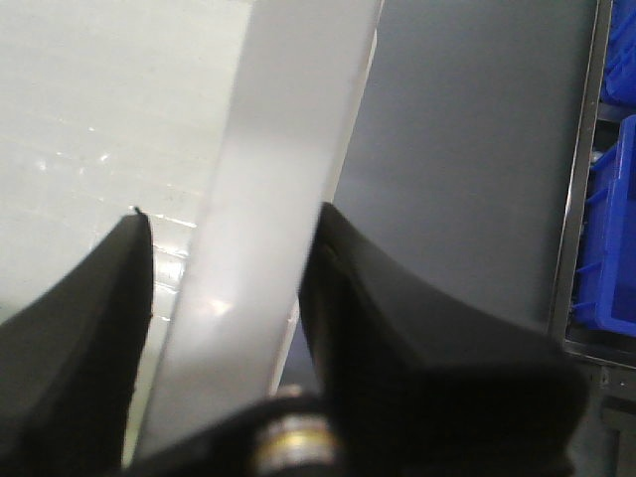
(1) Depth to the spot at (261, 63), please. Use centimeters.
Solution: 8.5 cm
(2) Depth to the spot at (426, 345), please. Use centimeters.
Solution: 6.1 cm
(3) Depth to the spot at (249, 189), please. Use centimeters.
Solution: 8.9 cm
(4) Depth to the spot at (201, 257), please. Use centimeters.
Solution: 8.8 cm
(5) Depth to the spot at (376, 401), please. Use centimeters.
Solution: 7.1 cm
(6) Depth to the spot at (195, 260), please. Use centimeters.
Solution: 8.8 cm
